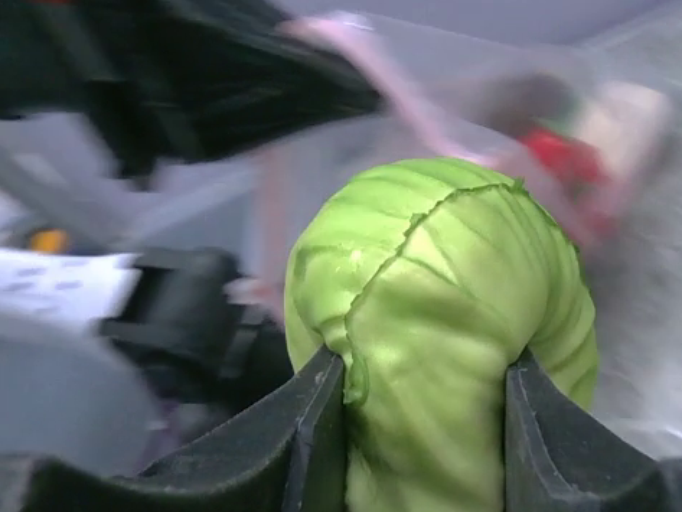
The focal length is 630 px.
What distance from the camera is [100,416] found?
60.1 centimetres

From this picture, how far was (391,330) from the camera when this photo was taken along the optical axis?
119mm

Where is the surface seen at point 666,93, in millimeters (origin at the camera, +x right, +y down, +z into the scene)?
(260, -132, 466)

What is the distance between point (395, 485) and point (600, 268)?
34.4cm

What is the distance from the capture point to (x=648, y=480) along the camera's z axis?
0.118ft

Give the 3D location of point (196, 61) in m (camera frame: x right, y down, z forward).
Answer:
(-0.050, -0.070, 0.238)

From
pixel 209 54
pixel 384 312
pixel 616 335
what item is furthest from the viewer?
pixel 616 335

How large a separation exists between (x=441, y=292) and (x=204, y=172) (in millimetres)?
649

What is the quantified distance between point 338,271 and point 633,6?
22.12 inches

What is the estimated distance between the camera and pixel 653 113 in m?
0.43

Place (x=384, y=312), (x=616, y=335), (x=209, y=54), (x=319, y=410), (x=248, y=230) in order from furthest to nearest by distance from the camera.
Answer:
(x=248, y=230), (x=616, y=335), (x=209, y=54), (x=384, y=312), (x=319, y=410)

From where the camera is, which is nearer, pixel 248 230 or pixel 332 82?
pixel 332 82

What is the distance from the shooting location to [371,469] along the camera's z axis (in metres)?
0.12

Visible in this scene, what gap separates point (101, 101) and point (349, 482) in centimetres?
17.3

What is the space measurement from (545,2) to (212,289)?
0.40 metres

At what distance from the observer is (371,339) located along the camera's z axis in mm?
119

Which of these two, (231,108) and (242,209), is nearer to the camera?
(231,108)

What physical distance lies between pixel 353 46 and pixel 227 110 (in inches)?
2.18

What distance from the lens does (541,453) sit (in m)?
0.08

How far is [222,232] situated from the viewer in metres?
0.68

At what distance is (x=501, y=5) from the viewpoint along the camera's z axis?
566 mm

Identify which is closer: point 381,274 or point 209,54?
point 381,274

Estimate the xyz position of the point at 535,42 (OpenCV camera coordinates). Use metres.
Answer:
(0.189, -0.209, 0.591)
